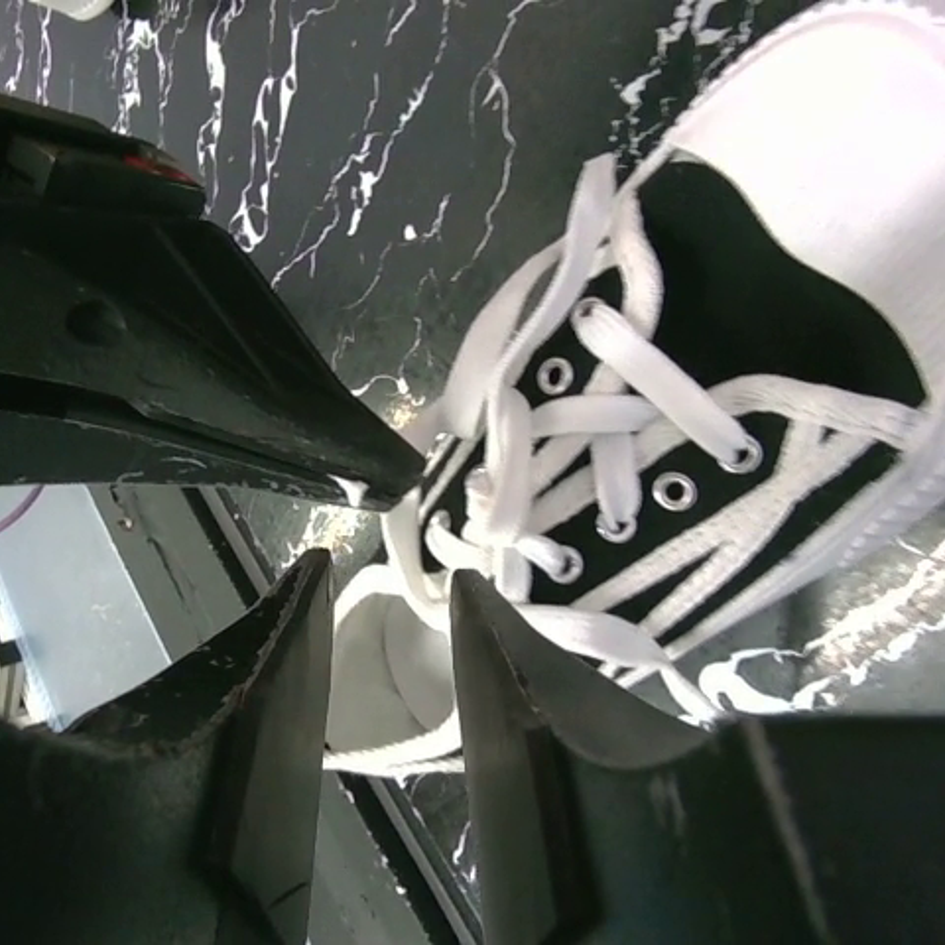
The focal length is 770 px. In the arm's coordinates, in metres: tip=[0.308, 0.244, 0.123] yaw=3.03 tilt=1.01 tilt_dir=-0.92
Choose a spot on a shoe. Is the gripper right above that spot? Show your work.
Shoe: pixel (760, 365)
Going straight down, the gripper lands at: (501, 545)
Offset right in the image ≈ 0.039 m
Offset up in the image ≈ 0.040 m
Image right, in the arm's axes = (cos(yaw), sin(yaw)) = (cos(3.03), sin(3.03)) = (-0.994, 0.111)
Image up, in the arm's axes = (-sin(yaw), cos(yaw)) = (-0.111, -0.994)
Move = offset right × image right + offset up × image up = 0.039 × (-0.994, 0.111) + 0.040 × (-0.111, -0.994) = (-0.043, -0.035) m
New position = tip + move = (0.308, 0.244) + (-0.043, -0.035) = (0.265, 0.209) m
Distance to move = √((-0.043)² + (-0.035)²) = 0.055 m
Lined up (within 0.02 m)? 0.055 ≥ 0.02, so no
